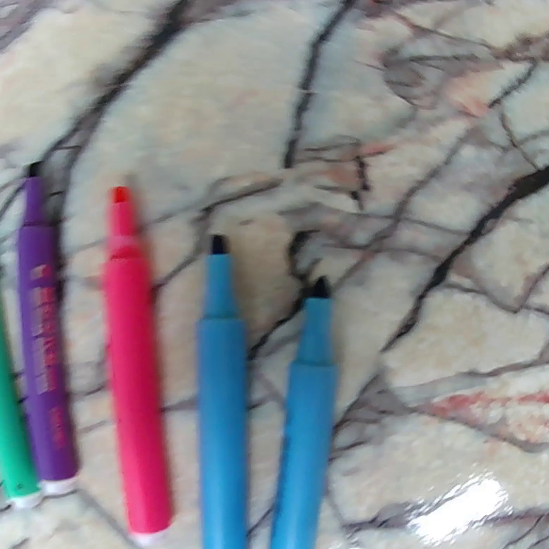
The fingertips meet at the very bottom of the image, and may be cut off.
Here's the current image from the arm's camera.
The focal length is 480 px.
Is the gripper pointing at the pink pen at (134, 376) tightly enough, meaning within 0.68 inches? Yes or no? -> No.
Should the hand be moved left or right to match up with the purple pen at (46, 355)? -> Left.
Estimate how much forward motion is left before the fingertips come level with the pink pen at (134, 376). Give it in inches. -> 2.5 inches.
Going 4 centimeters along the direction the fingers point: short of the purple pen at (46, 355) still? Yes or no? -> Yes.
